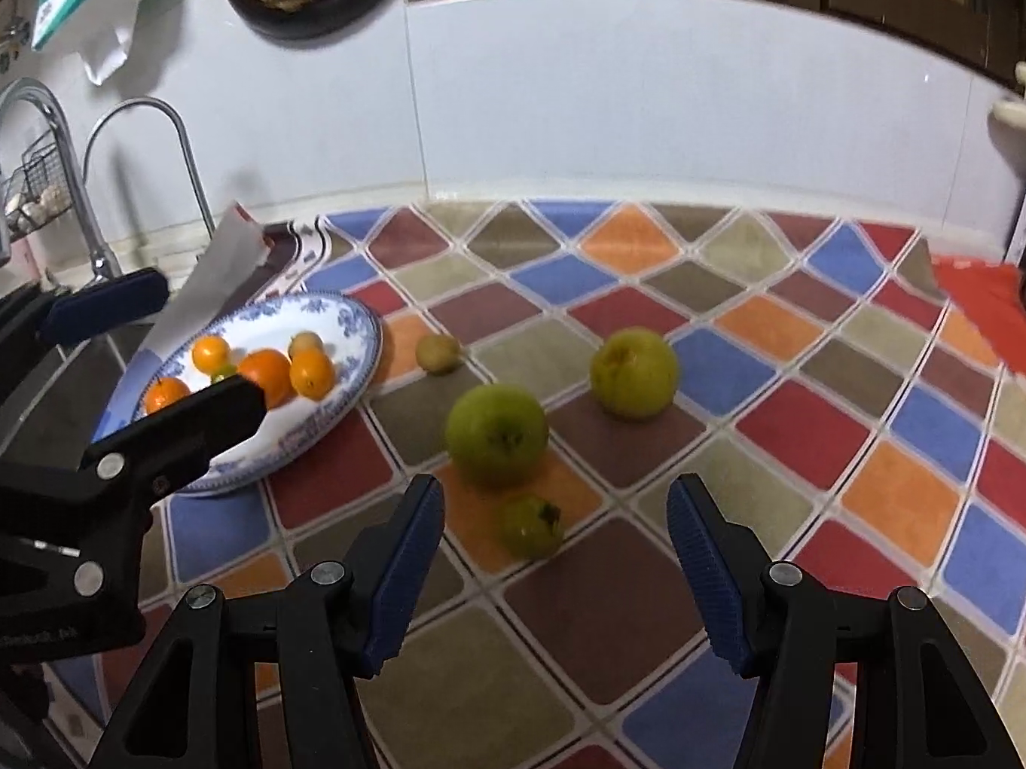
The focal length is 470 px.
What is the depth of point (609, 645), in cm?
16.0
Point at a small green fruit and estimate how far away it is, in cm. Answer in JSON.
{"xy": [532, 526], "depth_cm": 18.2}
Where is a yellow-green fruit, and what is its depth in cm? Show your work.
Position in the image: (634, 372)
Opposite edges: (634, 327), (634, 420)
Size in pixels = 420 - 327 = 93 px
Physical size ≈ 4.9 cm
Distance = focal length × physical size / size in pixels = 470 × 4.9 / 93 = 24.8 cm
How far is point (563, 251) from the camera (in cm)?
42.2
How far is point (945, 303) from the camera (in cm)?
34.1
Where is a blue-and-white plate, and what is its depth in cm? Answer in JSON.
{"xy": [358, 321], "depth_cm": 32.7}
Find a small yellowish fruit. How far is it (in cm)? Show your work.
Position in the image: (438, 353)
Opposite edges: (415, 354), (465, 354)
Size in pixels = 465 - 415 = 50 px
Physical size ≈ 3.2 cm
Distance = focal length × physical size / size in pixels = 470 × 3.2 / 50 = 30.1 cm
